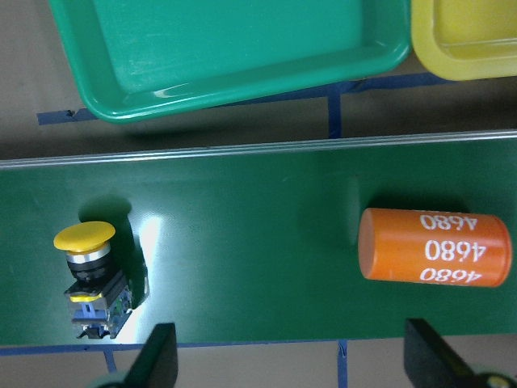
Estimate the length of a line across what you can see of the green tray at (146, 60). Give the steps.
Actual size ≈ 24.0 cm
Edges: (69, 61), (400, 61)
Apparent size = 400 − 69 = 331 px
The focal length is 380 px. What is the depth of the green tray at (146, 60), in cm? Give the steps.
Depth = focal length × actual size / apparent size = 380 × 24.0 / 331 = 27.6 cm
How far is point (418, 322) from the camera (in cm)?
13.8
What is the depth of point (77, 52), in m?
0.277
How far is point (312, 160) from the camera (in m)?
0.247
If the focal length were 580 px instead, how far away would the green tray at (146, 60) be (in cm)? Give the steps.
Depth = focal length × actual size / apparent size = 580 × 24.0 / 331 = 42.1 cm
